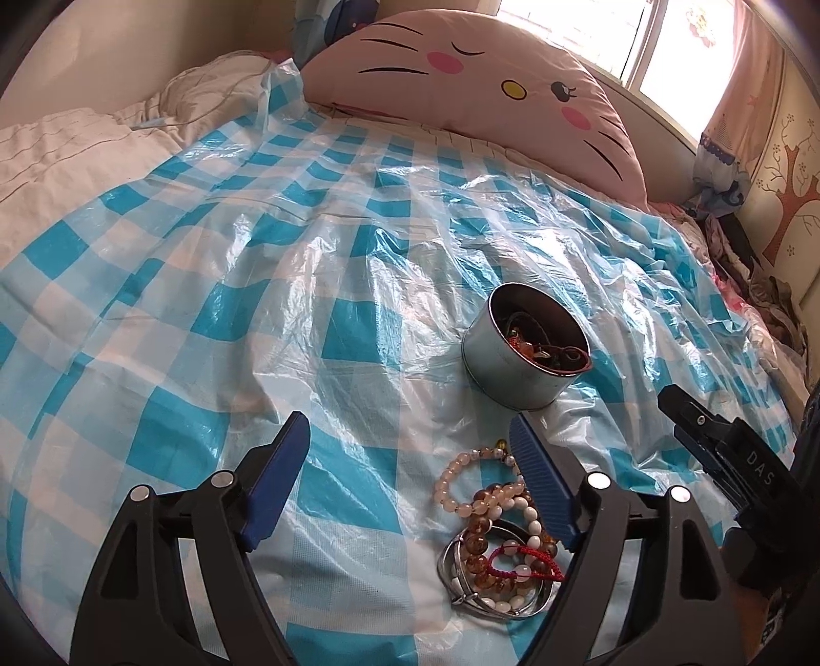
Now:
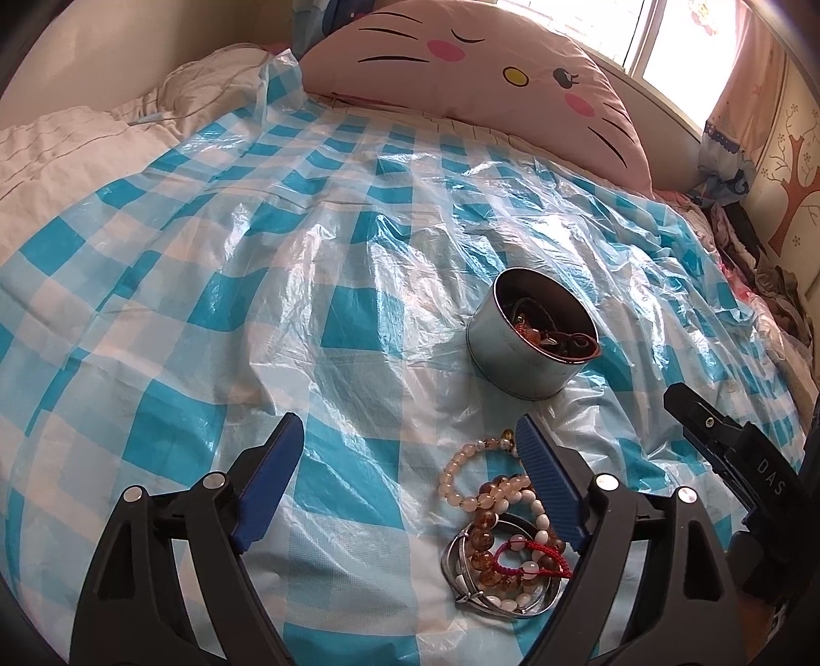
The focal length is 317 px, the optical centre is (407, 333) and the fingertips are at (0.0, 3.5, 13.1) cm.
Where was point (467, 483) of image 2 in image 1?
[462, 491]
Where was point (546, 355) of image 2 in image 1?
[538, 368]
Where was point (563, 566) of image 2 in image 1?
[555, 570]
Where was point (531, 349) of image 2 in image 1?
[524, 362]
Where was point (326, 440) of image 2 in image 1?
[327, 448]
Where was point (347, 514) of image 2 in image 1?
[347, 519]
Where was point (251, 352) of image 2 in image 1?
[254, 362]
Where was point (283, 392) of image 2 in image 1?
[285, 401]
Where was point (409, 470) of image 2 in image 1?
[406, 477]
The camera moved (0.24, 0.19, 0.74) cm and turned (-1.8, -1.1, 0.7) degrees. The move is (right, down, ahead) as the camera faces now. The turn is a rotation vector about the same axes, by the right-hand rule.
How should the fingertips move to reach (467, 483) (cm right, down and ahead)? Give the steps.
Same point in image 1: (462, 491)
Lens distortion: too large to triangulate
Estimated depth ~ 16.5 cm
Right of the camera ~ 3.5 cm
Down from the camera ~ 8.6 cm
Offset = (right, down, depth) - fingertips = (3.5, 8.6, 16.5) - (0.0, 3.5, 13.1) = (3.5, 5.1, 3.4) cm
Between the fingers? no
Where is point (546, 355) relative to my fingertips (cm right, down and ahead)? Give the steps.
Same point in image 1: (538, 368)
Lens distortion: small
With the camera's turn undone = (538, 368) rotated by (1.8, 1.1, -0.7) degrees = (545, 357)
Parallax in y = 357 - 355 = 2 px, too small to triangulate
Estimated depth ~ 18.9 cm
Right of the camera ~ 8.9 cm
Down from the camera ~ 1.4 cm
Offset = (right, down, depth) - fingertips = (8.9, 1.4, 18.9) - (0.0, 3.5, 13.1) = (8.9, -2.1, 5.8) cm
Between the fingers? no
